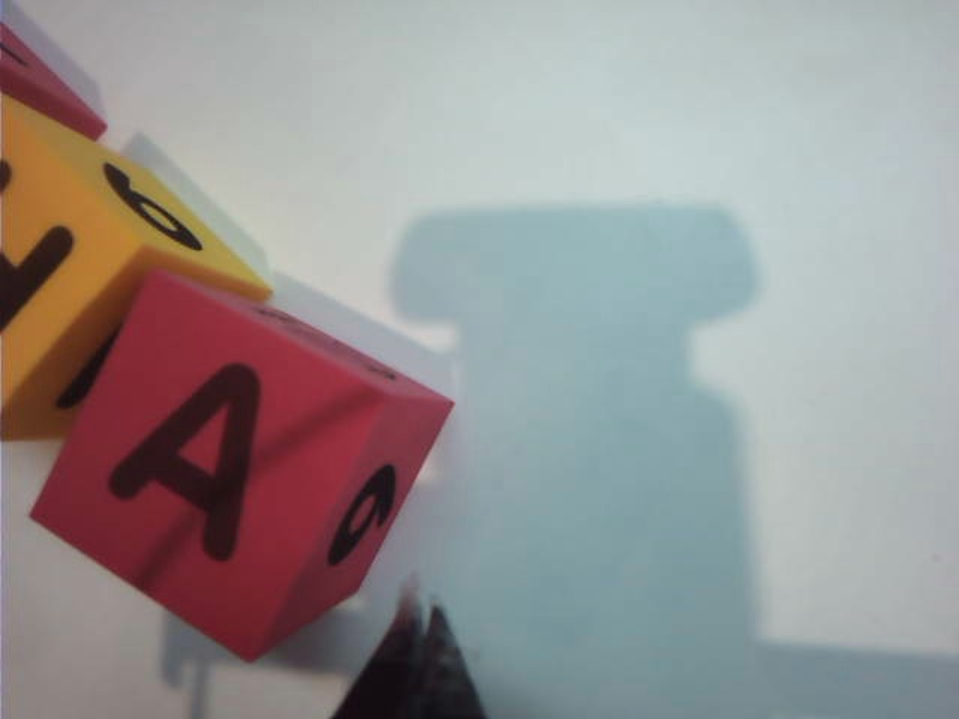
what correction lines the end effector up with the yellow block at (x=92, y=220)? horizontal and vertical
Give it in m. Leave out the unit. Positive means left and down.
(0.065, -0.037)
depth from camera for the yellow block at (x=92, y=220)
Give it in m. Leave out the unit.
0.126
Find: distance between gripper tips and the pink-red block at (x=241, y=460). Give it in m. Leave out the unit.
0.043
